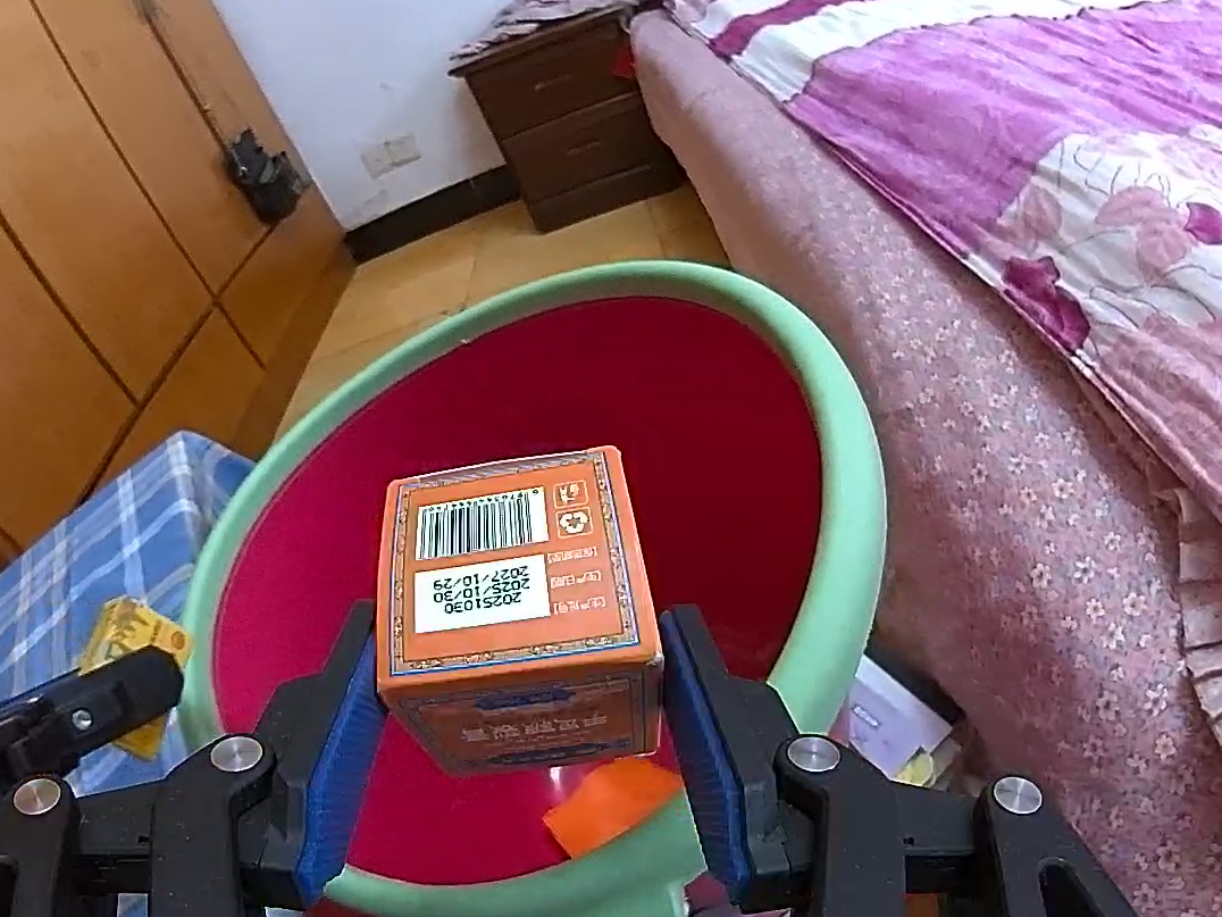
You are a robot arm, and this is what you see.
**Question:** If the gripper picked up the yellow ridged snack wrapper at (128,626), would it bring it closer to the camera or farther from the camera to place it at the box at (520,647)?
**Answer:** closer

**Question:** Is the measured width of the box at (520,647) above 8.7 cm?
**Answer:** no

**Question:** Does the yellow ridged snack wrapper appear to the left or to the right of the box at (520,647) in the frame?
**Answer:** left

